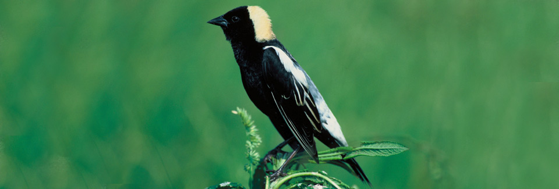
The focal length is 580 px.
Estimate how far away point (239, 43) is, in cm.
44.5
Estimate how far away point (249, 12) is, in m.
0.441
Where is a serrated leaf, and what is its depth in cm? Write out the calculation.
Location: (376, 149)
Opposite edges: (346, 153), (408, 148)
Span in pixels = sqrt((408 - 346)^2 + (153 - 148)^2) = 62 px
Physical span ≈ 3.9 cm
Depth = focal length * physical span / span in pixels = 580 * 3.9 / 62 = 36.5 cm
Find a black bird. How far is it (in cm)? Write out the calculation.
Location: (281, 84)
Opposite edges: (229, 11), (367, 182)
Span in pixels = sqrt((367 - 229)^2 + (182 - 11)^2) = 220 px
Physical span ≈ 16.6 cm
Depth = focal length * physical span / span in pixels = 580 * 16.6 / 220 = 43.8 cm
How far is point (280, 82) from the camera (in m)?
0.438
